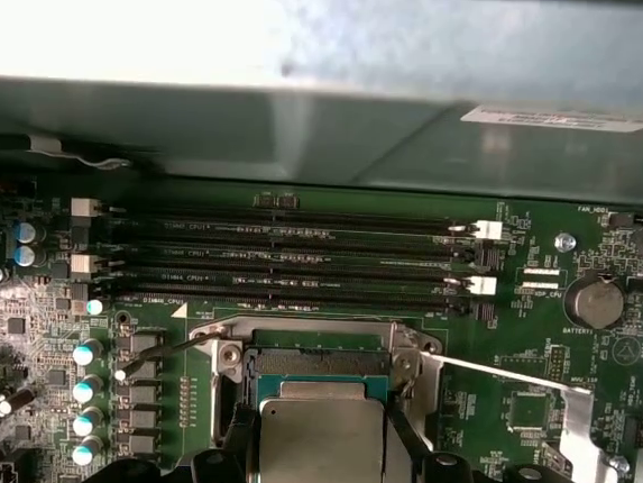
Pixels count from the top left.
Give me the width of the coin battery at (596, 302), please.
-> 23 millimetres
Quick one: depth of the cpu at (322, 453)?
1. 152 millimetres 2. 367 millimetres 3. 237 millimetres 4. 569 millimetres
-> 1. 152 millimetres
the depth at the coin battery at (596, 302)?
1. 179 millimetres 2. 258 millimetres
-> 1. 179 millimetres
